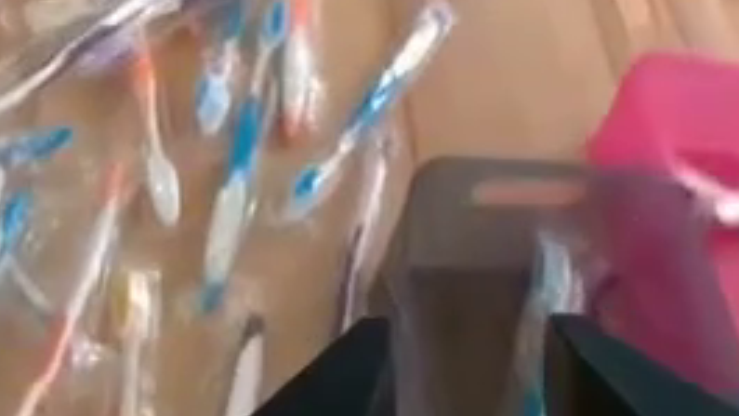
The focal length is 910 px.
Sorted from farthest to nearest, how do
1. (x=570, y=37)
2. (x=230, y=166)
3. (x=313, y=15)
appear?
(x=570, y=37) > (x=313, y=15) > (x=230, y=166)

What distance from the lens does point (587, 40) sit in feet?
1.877

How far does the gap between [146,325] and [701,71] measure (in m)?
0.320

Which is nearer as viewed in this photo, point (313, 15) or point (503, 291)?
point (503, 291)

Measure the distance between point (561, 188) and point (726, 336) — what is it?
95 mm

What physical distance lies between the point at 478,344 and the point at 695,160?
8.20 inches

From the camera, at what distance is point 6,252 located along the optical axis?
0.372 metres

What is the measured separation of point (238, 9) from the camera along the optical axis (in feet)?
1.582

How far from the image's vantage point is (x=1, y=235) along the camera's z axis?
1.214ft

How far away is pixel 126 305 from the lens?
379 millimetres

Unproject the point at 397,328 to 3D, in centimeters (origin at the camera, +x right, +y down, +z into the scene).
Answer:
(1.3, 5.5, 41.8)

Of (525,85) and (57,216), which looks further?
(525,85)

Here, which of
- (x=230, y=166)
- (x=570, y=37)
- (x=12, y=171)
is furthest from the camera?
(x=570, y=37)

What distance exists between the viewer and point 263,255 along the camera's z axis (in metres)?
0.416

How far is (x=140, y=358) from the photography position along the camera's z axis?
14.63 inches

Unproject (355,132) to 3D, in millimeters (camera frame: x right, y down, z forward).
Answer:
(-7, -39, 468)

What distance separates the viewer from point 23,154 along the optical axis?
0.393 meters

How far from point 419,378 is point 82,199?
167mm

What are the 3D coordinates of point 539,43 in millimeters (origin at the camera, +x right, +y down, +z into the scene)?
(105, -101, 556)

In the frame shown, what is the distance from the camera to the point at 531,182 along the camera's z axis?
0.404 meters

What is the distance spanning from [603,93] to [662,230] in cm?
15.7

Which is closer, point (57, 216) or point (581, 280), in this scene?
point (57, 216)

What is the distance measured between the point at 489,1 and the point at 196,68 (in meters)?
0.202
